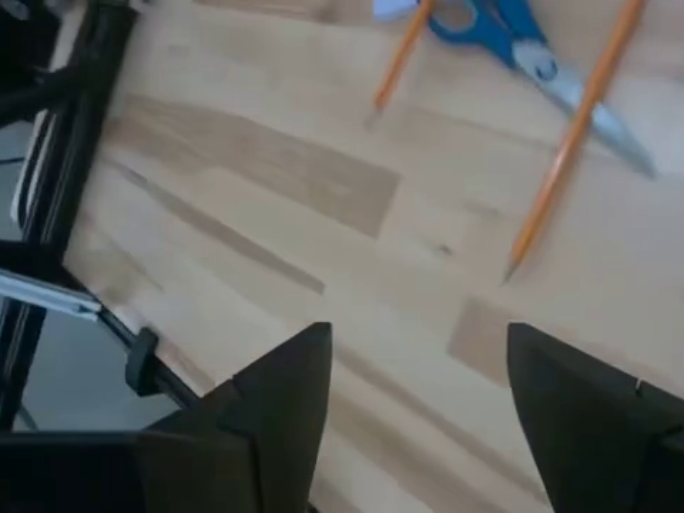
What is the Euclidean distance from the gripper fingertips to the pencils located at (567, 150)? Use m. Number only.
0.184
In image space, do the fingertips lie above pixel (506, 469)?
yes
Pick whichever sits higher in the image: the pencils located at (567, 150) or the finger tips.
the pencils located at (567, 150)
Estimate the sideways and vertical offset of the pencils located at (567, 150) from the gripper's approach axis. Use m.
right: 0.092 / up: 0.023
